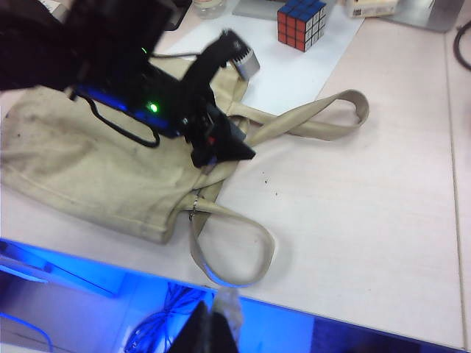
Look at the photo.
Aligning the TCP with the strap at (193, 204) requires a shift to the left.
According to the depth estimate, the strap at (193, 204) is 42.9cm from the camera.
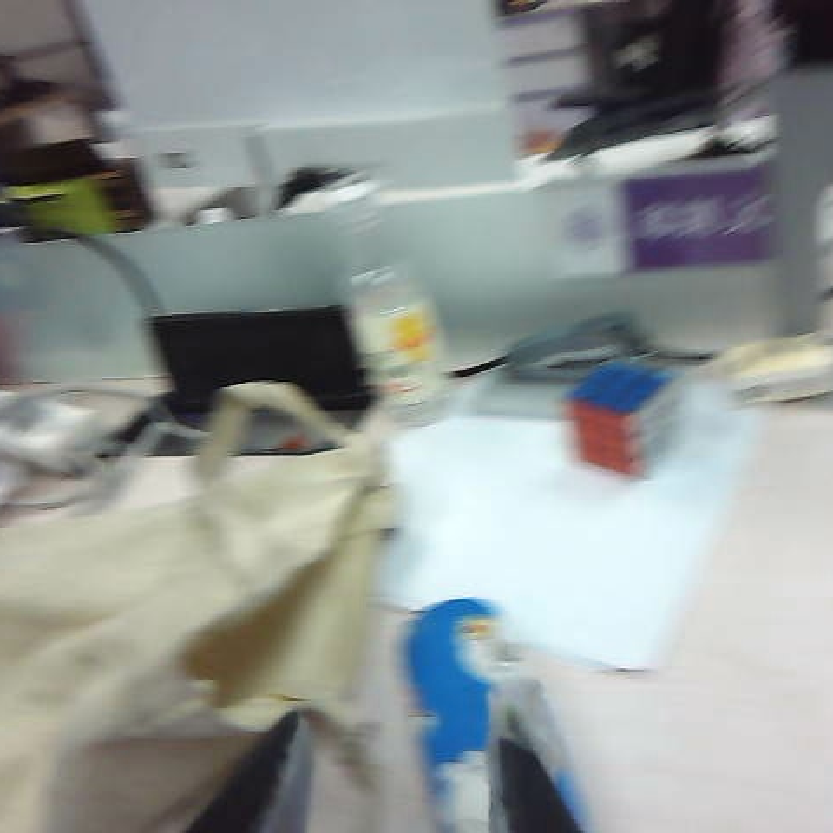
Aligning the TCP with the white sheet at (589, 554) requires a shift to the right.
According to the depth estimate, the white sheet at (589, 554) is 50.8cm from the camera.
